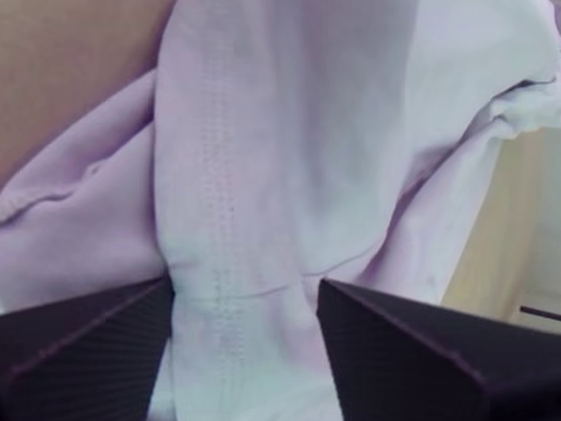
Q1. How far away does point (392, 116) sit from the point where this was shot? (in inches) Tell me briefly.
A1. Along the camera's viewing axis, point (392, 116) is 6.2 inches out.

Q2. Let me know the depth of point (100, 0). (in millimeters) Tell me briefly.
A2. The distance between the lens and point (100, 0) is 107 millimeters.

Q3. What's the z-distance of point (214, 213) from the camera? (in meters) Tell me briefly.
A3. Point (214, 213) appears at a camera distance of 0.126 meters.

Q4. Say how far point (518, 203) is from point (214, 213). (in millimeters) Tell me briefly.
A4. The distance separating point (518, 203) and point (214, 213) is roughly 560 millimeters.

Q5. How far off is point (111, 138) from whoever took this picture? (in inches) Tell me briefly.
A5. Measured from the camera, point (111, 138) is 4.5 inches away.

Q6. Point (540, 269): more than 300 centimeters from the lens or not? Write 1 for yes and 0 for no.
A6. 0

